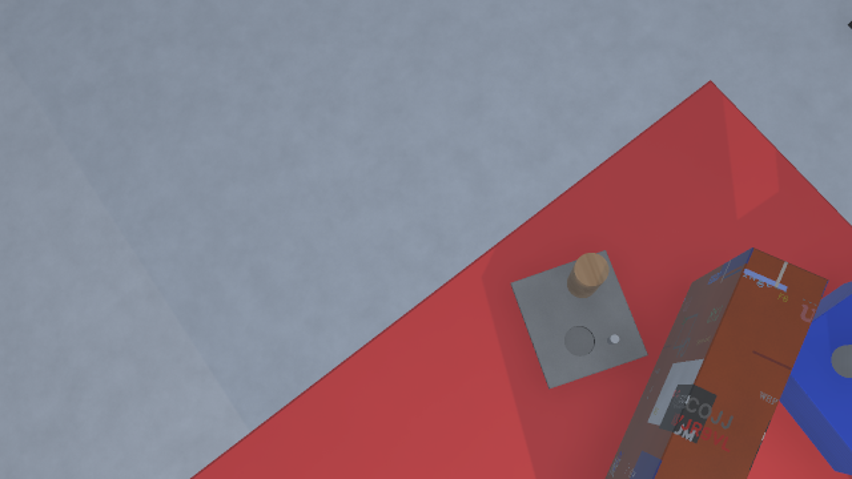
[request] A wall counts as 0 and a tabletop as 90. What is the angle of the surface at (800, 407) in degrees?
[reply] 0 deg
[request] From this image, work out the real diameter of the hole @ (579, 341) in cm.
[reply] 2.1 centimetres
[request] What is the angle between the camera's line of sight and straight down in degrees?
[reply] 14 deg
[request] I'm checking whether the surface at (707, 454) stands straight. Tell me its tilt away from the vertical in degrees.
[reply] 90 deg
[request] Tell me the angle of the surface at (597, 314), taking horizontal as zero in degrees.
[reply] 0 deg
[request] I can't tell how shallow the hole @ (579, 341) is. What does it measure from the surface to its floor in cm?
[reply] 0.5 centimetres
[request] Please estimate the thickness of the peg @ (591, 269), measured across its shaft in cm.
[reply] 2.1 centimetres
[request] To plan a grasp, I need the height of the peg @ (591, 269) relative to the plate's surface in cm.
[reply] 6.1 centimetres
